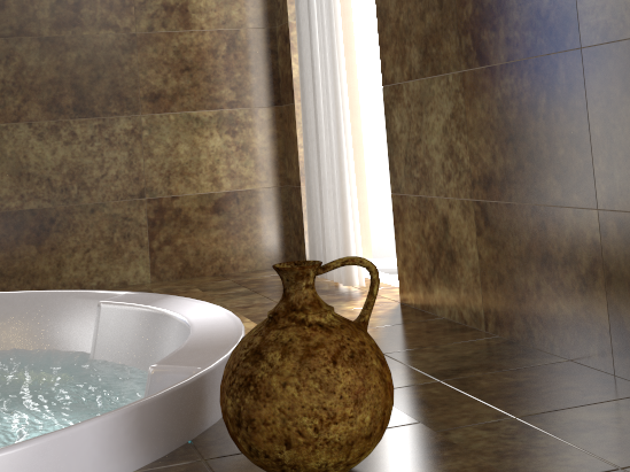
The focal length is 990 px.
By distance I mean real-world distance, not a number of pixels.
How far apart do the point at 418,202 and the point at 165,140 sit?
5.04ft

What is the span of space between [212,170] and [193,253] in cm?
36

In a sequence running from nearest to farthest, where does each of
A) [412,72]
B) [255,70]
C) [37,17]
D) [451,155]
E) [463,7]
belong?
[463,7], [451,155], [412,72], [37,17], [255,70]

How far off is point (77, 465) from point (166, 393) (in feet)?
0.62

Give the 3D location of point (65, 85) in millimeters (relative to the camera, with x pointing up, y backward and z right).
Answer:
(628, -4134, -1053)

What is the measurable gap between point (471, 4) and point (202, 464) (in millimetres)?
1617

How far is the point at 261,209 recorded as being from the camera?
4441 millimetres

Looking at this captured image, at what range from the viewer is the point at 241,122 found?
4.39 meters

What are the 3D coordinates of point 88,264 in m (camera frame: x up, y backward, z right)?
(-0.11, -4.22, -0.94)

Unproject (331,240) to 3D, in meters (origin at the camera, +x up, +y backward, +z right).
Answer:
(-0.01, -3.83, 0.06)

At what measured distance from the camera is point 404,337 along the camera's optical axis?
2.82m

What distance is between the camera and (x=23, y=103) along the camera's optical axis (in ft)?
13.4

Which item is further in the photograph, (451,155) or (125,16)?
(125,16)

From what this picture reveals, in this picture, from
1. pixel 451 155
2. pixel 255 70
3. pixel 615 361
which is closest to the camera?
pixel 615 361

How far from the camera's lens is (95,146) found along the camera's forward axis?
419cm

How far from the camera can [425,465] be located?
4.52 ft

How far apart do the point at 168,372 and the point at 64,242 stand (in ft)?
8.64

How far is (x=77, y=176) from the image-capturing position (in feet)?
13.7

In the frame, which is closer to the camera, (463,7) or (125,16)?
(463,7)

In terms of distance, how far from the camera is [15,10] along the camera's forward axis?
159 inches

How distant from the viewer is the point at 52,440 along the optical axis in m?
1.32

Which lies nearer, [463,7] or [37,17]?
[463,7]

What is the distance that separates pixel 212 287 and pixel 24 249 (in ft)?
2.64
